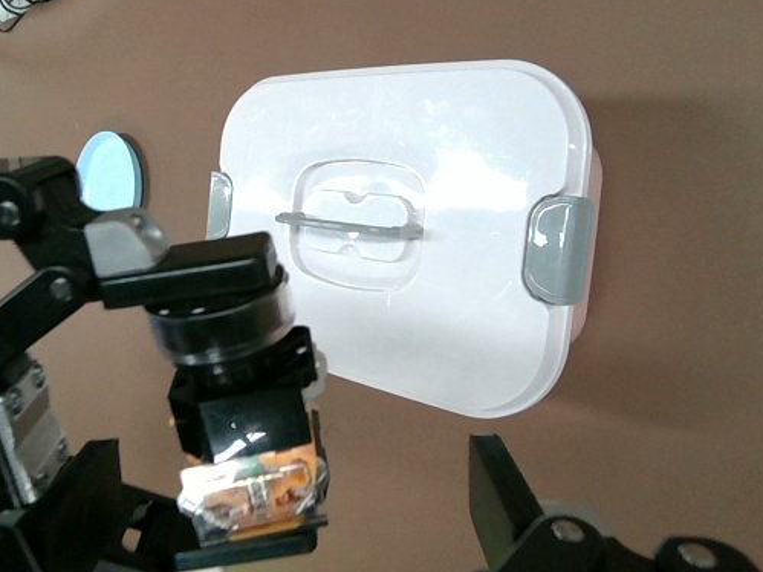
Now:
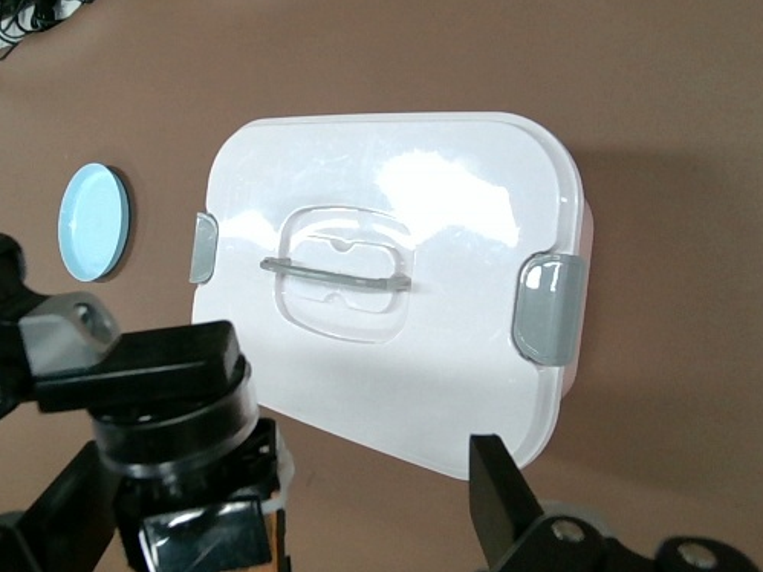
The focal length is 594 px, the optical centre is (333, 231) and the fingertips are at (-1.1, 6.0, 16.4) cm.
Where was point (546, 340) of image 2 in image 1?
[556, 280]
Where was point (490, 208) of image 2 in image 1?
[499, 155]
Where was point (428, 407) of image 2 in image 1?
[441, 350]
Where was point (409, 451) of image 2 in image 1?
[421, 392]
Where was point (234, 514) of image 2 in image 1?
[277, 400]
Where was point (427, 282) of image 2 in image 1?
[439, 229]
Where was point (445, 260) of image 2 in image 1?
[456, 207]
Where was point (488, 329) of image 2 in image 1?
[499, 272]
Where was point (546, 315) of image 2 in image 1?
[556, 256]
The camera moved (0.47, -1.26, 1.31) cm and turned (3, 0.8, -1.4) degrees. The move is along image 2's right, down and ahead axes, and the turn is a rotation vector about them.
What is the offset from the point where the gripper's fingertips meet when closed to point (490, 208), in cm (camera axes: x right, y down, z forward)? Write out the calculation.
Same point in image 1: (499, 155)
Lens distortion: small, but the point shifts too little to triangulate reliably
Depth by eye ≈ 37.5 cm
Right of the camera = (x − centre x) × depth / focal length = (490 − 333) × 37.5 / 594 = 9.9 cm
Down from the camera = (y − centre y) × depth / focal length = (208 − 231) × 37.5 / 594 = -1.5 cm
Offset = (right, down, depth) − fingertips = (9.9, -1.5, 37.5) − (-1.1, 6.0, 16.4) = (11.0, -7.5, 21.1) cm
Between the fingers? no
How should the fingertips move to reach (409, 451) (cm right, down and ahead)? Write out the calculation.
Same point in image 1: (421, 392)
Lens distortion: small, but the point shifts too little to triangulate reliably
Depth by eye ≈ 39.6 cm
Right of the camera = (x − centre x) × depth / focal length = (409 − 333) × 39.6 / 594 = 5.1 cm
Down from the camera = (y − centre y) × depth / focal length = (451 − 231) × 39.6 / 594 = 14.7 cm
Offset = (right, down, depth) − fingertips = (5.1, 14.7, 39.6) − (-1.1, 6.0, 16.4) = (6.2, 8.7, 23.2) cm
Between the fingers? no
